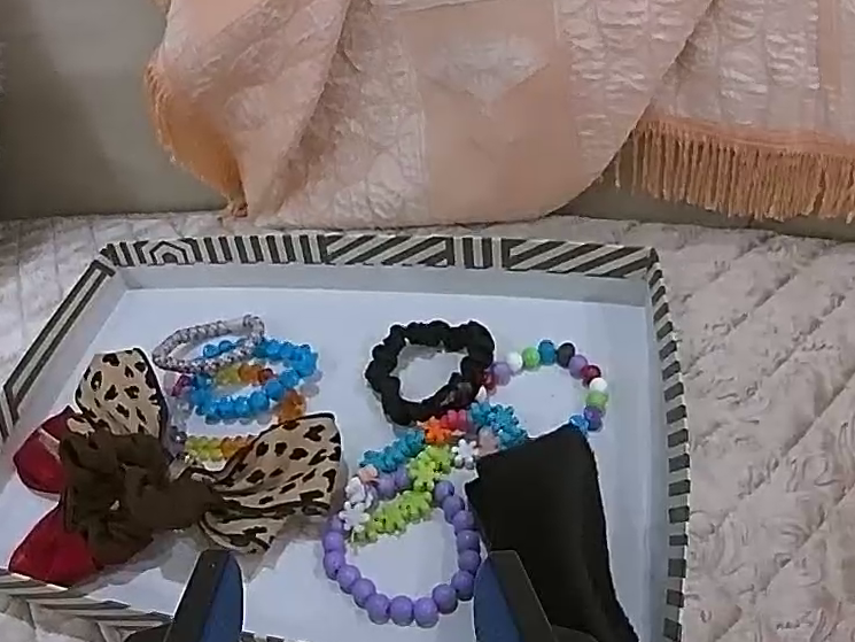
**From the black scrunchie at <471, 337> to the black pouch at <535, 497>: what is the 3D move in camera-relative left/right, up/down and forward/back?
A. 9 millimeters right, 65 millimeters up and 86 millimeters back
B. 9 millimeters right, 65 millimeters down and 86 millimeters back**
B

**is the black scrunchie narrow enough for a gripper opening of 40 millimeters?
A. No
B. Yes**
A

